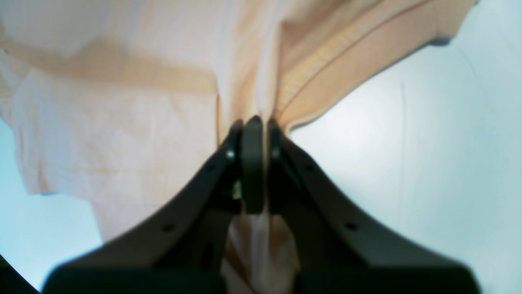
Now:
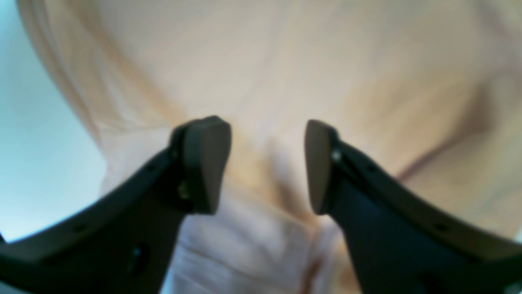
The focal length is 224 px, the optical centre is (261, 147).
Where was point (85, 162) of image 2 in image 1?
[3, 151]
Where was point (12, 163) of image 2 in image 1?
out of view
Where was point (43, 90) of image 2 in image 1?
out of view
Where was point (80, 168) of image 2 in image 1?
[1, 158]
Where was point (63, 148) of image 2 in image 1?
out of view
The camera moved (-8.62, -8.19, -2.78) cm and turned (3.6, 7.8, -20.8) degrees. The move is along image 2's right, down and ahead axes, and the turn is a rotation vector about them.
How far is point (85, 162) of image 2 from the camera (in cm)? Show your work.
In image 1: (3, 151)
Lens distortion: too large to triangulate
Depth: about 18.7 cm
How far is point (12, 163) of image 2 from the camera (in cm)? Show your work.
In image 1: out of view, so can't triangulate
Depth: about 18.8 cm
